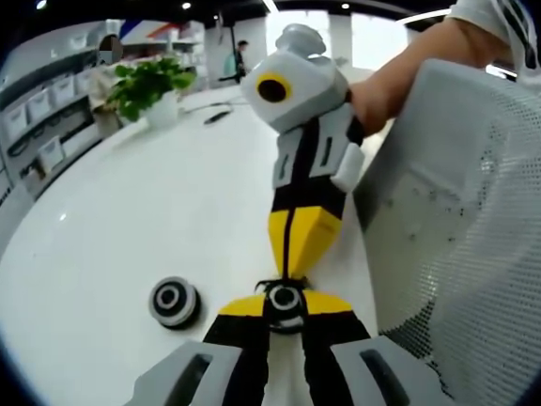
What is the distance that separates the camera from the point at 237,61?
162.6cm

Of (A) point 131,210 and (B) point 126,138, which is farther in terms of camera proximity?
(B) point 126,138

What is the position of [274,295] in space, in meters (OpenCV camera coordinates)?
(0.002, 0.062, 0.123)

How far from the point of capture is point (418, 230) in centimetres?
15.2

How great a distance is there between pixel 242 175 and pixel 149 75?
600 millimetres

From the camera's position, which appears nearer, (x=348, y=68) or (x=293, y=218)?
(x=293, y=218)

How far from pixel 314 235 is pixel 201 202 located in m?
0.169

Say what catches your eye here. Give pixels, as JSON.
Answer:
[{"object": "grey mesh chair", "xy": [464, 216]}]

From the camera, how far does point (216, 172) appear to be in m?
0.300

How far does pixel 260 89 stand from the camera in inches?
5.11

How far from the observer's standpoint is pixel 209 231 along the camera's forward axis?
0.203 meters

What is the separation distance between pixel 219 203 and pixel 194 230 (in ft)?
0.158

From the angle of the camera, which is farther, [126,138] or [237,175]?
[126,138]

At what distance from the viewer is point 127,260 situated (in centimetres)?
17.7

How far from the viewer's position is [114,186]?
0.325 m

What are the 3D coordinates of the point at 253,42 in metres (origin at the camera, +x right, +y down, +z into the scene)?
(-0.449, -3.592, 3.426)

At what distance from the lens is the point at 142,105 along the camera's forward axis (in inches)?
21.58

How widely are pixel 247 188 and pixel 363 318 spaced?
199 mm
